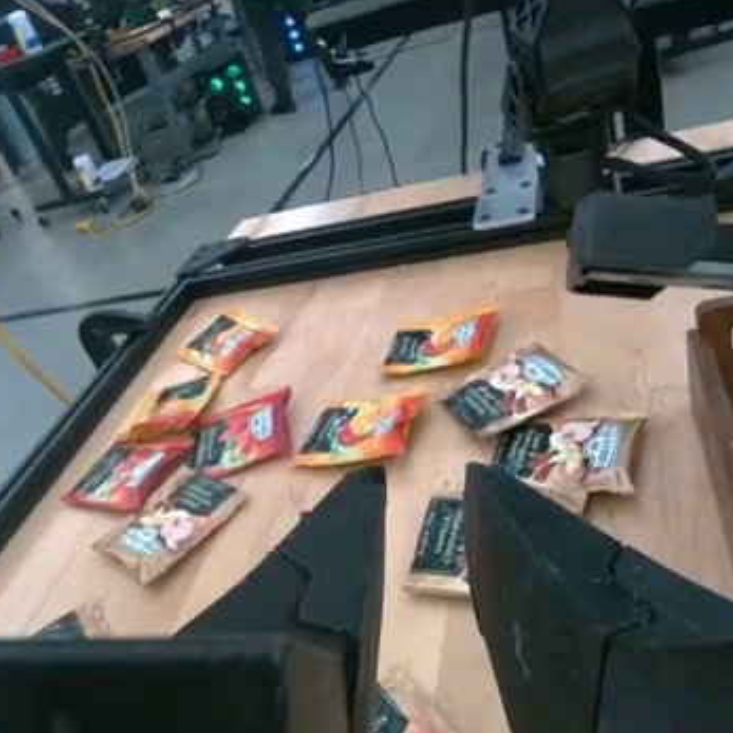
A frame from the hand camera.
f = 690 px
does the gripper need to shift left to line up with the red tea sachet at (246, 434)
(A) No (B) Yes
(B) Yes
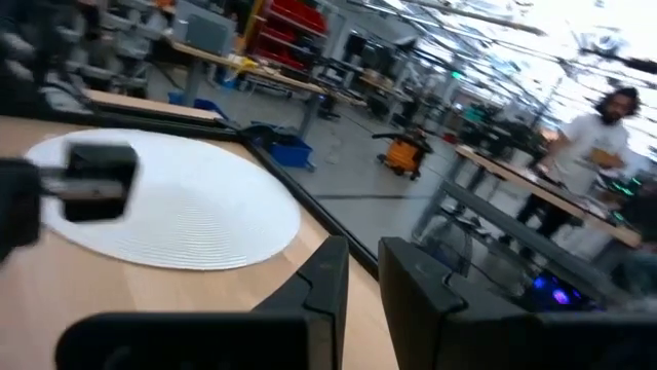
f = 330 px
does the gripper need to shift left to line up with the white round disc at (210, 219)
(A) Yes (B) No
(A) Yes
